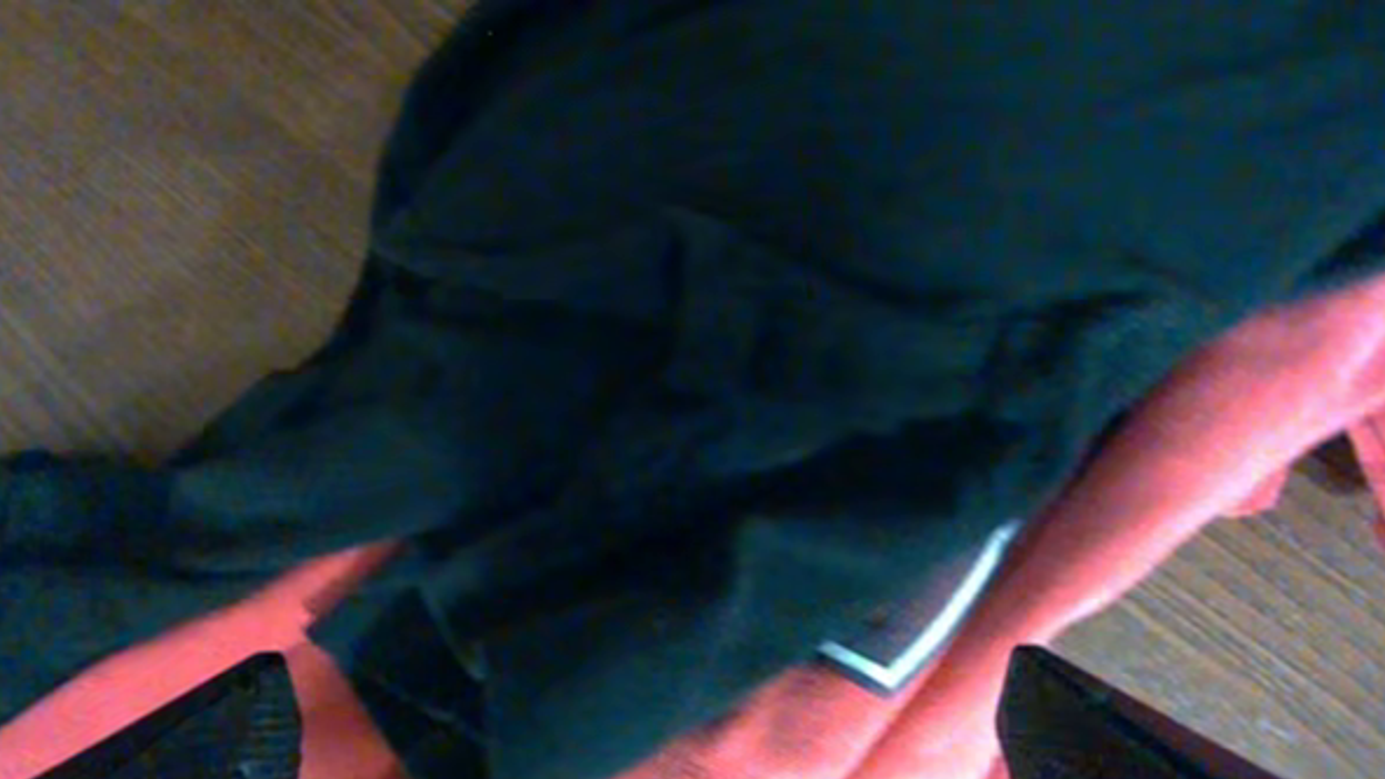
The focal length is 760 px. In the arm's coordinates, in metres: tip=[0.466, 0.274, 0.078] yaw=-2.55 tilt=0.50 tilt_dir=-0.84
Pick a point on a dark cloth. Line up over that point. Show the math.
Dark cloth: pixel (810, 244)
Going straight down, the gripper lands at: (660, 642)
Error right in the image ≈ 0.025 m
Error up in the image ≈ 0.068 m
Image right, in the arm's axes = (cos(yaw), sin(yaw)) = (cos(-2.55), sin(-2.55)) = (-0.830, -0.558)
Image up, in the arm's axes = (-sin(yaw), cos(yaw)) = (0.558, -0.830)
Move = error right · image right + error up · image up = 0.025 · (-0.830, -0.558) + 0.068 · (0.558, -0.830) = (0.017, -0.070) m
Goal = tip + move = (0.466, 0.274) + (0.017, -0.070) = (0.483, 0.204) m
Length of the move = √(0.017² + (-0.070)²) = 0.072 m
Lined up before moving (within 0.02 m)? 0.072 ≥ 0.02, so no
